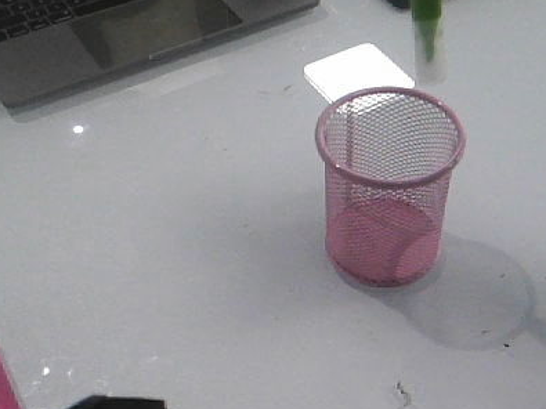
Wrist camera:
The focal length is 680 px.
* **width (the pink holder at (x=389, y=141)):** 7.6 cm.
